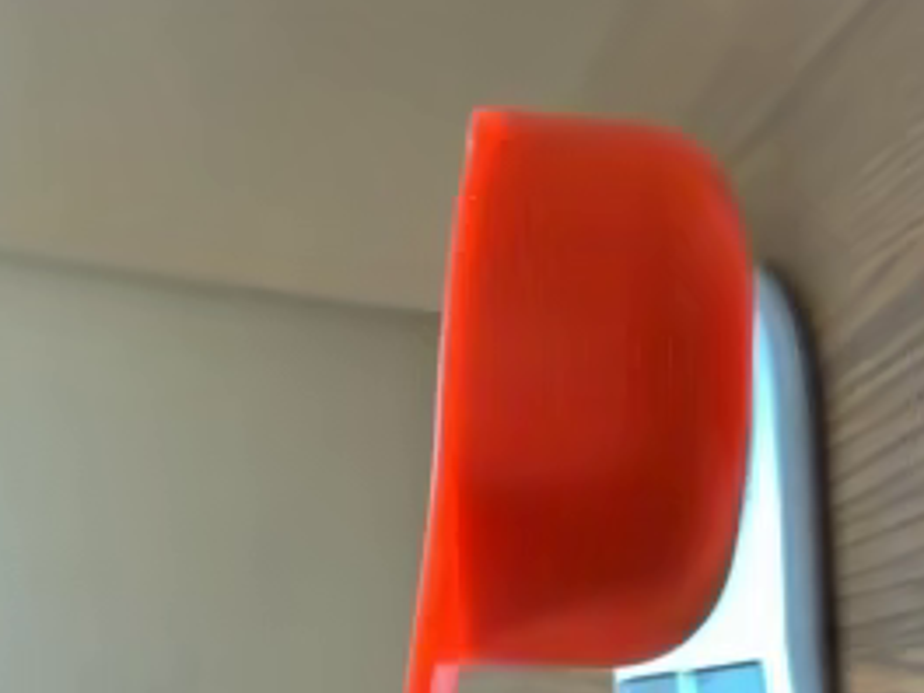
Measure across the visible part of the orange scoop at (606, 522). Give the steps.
Actual size: about 2.9 cm
Opposite edges: (431, 504), (733, 535)
Size in pixels = sqrt((733 - 431)^2 + (535 - 504)^2) = 304 px
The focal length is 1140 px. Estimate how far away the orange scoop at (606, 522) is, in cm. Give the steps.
Distance from the camera = focal length * actual size / size in pixels = 1140 * 2.9 / 304 = 10.9 cm
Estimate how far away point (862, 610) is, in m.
0.347
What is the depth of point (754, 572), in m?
0.373
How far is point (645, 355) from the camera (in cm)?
10.4
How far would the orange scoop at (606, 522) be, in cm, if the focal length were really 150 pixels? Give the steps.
Distance from the camera = focal length * actual size / size in pixels = 150 * 2.9 / 304 = 1.4 cm
